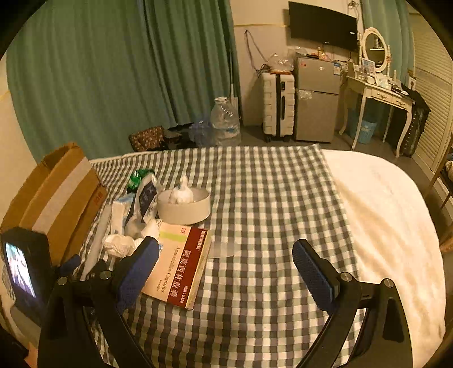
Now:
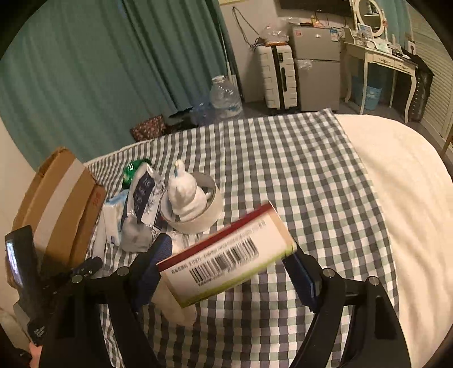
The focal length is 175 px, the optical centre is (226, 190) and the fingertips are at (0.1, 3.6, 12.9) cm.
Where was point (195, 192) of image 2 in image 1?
[192, 205]
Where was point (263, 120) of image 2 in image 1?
[257, 149]
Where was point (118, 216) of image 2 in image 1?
[125, 213]
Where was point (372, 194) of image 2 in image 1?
[344, 220]
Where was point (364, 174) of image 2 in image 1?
[339, 204]
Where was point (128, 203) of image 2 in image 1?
[135, 204]
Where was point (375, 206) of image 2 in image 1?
[345, 231]
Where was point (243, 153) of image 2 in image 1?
[237, 177]
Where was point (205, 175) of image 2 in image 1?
[202, 192]
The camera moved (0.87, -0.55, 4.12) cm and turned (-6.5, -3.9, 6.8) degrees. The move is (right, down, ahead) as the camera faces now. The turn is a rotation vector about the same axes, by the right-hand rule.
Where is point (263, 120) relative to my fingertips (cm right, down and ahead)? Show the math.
Same point in image 1: (257, 149)
Lens distortion: small
Corrected for the turn = (257, 149) rotated by (6.5, 3.9, -6.8) degrees = (264, 122)
Shift in y = 122 - 120 = 2 px, too small to triangulate
Depth ≈ 30.0 cm
Right of the camera ≈ 6.8 cm
Down from the camera ≈ -12.9 cm
Offset = (right, down, depth) - fingertips = (6.8, -12.9, 30.0) - (0.1, 3.6, 12.9) = (6.7, -16.5, 17.1) cm
Between the fingers? no
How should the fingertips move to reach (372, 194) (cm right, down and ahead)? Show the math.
Same point in image 1: (344, 220)
Lens distortion: too large to triangulate
Depth ≈ 16.5 cm
Right of the camera ≈ 18.7 cm
Down from the camera ≈ 0.5 cm
Offset = (right, down, depth) - fingertips = (18.7, 0.5, 16.5) - (0.1, 3.6, 12.9) = (18.6, -3.1, 3.6) cm
Between the fingers? no
